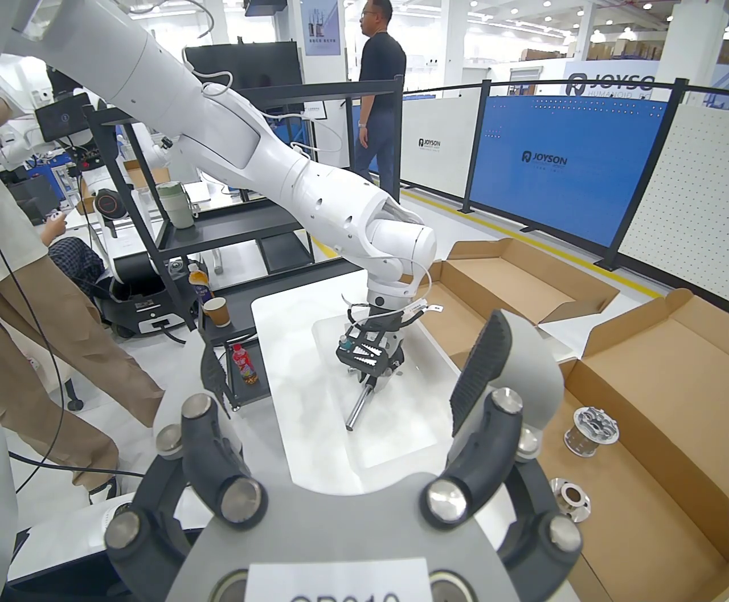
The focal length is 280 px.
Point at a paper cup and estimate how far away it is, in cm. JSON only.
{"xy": [216, 308], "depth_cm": 107.5}
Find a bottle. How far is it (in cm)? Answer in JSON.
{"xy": [241, 360], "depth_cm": 117.2}
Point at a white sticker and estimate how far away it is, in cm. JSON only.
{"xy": [378, 580], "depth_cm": 4.5}
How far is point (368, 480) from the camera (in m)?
0.366
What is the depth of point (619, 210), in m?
1.710
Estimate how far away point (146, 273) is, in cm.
155.9
